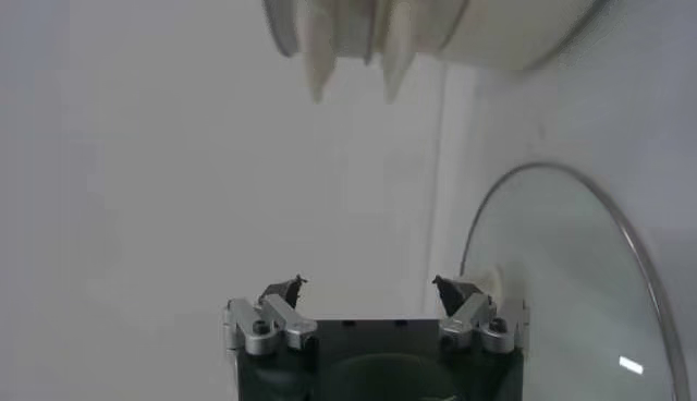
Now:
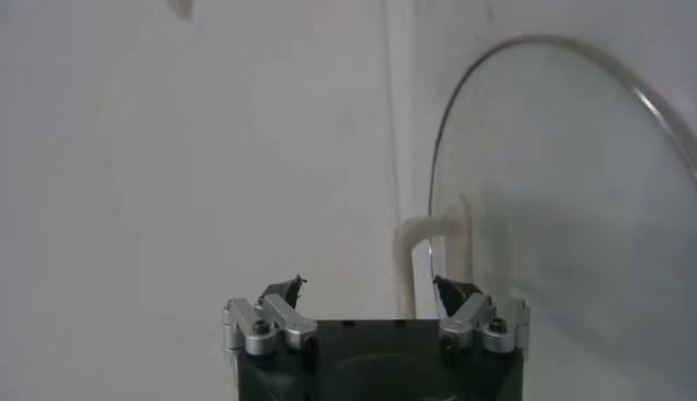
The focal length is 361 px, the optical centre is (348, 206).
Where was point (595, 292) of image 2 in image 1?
[581, 346]
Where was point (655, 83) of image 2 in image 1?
[631, 215]
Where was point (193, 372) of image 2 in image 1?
[228, 365]
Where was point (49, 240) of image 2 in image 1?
[127, 235]
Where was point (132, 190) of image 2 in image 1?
[200, 200]
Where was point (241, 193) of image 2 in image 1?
[290, 214]
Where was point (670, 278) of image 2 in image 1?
[629, 344]
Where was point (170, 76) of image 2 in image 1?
[244, 108]
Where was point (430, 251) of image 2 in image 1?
hidden
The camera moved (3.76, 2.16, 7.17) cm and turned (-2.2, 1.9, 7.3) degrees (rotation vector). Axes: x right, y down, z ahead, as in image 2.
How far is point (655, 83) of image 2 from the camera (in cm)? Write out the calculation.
Match in image 1: (631, 215)
Lens distortion: small
With the camera's turn undone = (631, 215) rotated by (2.2, -1.9, -7.3) degrees = (611, 167)
Disparity in y = 167 − 83 = 84 px
Pixels from centre = 167 − 206 = -39 px
Depth = (focal length × move down − pixels from centre × move ahead) ÷ disparity = (361 × 2.16 − (-39) × 7.17) ÷ 84 = (779.76 − (-279.63)) ÷ 84 = 1059.39 ÷ 84 = 12.6 cm
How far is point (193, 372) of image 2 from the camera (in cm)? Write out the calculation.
Match in image 1: (228, 365)
Lens distortion: small
With the camera's turn undone = (228, 365) rotated by (2.2, -1.9, -7.3) degrees = (237, 365)
Disparity in x = 237 − 193 = 44 px
Pixels from centre = 237 − 348 = -111 px
Depth = (focal length × move right − pixels from centre × move ahead) ÷ disparity = (361 × 3.76 − (-111) × 7.17) ÷ 44 = (1357.36 − (-795.87)) ÷ 44 = 2153.23 ÷ 44 = 48.9 cm
